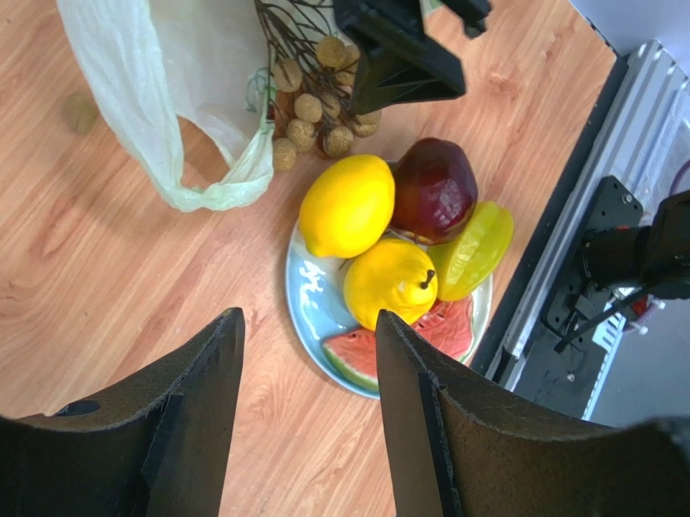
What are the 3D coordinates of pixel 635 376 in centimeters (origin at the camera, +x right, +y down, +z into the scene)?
(33.2, 13.6, 55.6)

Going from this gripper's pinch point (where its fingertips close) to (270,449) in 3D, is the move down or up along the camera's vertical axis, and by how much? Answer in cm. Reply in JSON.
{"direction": "down", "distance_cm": 13.2}

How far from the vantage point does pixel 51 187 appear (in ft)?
1.021

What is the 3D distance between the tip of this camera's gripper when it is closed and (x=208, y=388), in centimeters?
5.6

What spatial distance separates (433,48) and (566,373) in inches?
15.44

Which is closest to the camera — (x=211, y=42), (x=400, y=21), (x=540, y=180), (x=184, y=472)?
(x=184, y=472)

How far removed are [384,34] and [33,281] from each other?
0.274 metres

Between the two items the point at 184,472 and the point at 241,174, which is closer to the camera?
the point at 184,472

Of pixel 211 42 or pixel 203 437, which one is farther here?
pixel 211 42

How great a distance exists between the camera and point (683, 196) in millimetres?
430

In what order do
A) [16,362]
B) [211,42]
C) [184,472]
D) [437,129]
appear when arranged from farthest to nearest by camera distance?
[437,129]
[211,42]
[16,362]
[184,472]

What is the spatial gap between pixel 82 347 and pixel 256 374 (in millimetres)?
129

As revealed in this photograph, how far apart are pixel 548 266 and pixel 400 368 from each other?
1.472 feet

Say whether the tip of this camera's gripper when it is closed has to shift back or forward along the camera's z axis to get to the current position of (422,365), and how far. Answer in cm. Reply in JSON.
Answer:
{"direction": "back", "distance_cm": 4.6}

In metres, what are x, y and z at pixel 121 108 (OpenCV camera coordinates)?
(-0.118, -0.080, 0.239)

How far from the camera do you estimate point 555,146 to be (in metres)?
0.532

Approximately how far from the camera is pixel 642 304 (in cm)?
56.6

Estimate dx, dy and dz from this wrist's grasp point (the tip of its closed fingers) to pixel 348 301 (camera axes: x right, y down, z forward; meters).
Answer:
(0.013, 0.013, 0.220)

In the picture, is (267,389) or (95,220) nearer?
(95,220)

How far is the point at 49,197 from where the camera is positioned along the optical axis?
0.310 metres

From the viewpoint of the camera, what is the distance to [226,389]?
0.377ft

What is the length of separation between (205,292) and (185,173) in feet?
0.307

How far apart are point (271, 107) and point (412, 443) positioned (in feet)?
1.059

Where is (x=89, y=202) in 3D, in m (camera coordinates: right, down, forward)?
(-0.183, -0.040, 0.321)

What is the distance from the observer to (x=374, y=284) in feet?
1.145

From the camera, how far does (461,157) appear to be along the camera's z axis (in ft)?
1.236

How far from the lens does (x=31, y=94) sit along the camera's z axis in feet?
1.017
